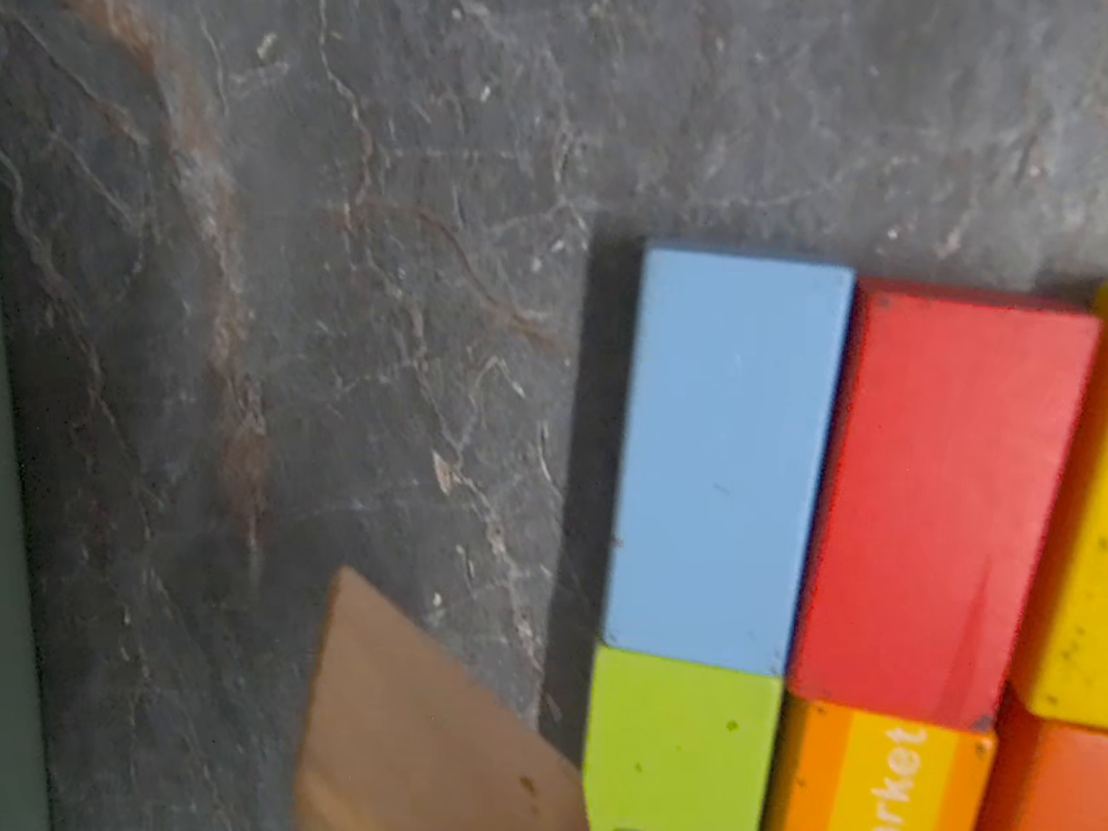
Query: wondering how long the blue block at (742,322) is
Roughly is fine. Answer in a sentence.
Result: Judging from the image, the blue block at (742,322) is about 60 millimetres long.
Query: What would you say the width of the blue block at (742,322) is? Roughly is fine. Answer in a sentence.
Result: A grasp on the blue block at (742,322) requires a jaw opening of about 29 millimetres.
Query: What's the range from the camera to the blue block at (742,322)? Roughly is fine. Answer in a sentence.
Result: The camera is separated from the blue block at (742,322) by 125 millimetres.
